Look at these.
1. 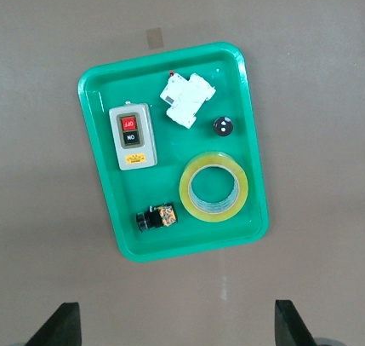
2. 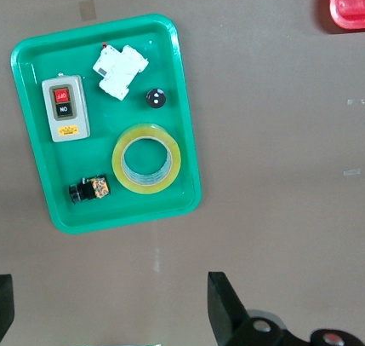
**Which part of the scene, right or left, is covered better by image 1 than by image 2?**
left

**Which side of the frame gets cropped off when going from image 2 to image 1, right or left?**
right

